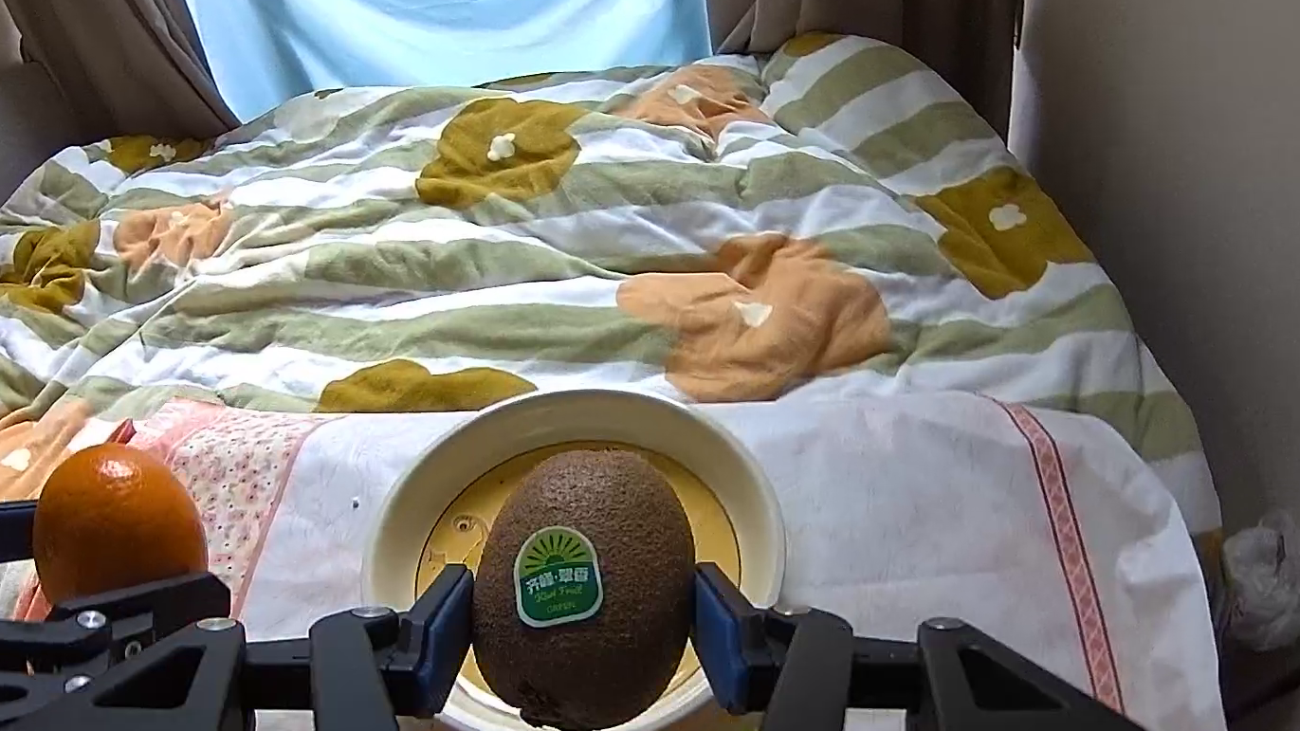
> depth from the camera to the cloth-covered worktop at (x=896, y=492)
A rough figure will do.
35cm.
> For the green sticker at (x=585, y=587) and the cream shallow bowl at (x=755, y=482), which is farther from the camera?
The cream shallow bowl.
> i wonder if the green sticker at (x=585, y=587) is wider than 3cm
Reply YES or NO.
NO.
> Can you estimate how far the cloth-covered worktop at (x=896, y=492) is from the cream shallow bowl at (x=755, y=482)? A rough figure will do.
9cm.
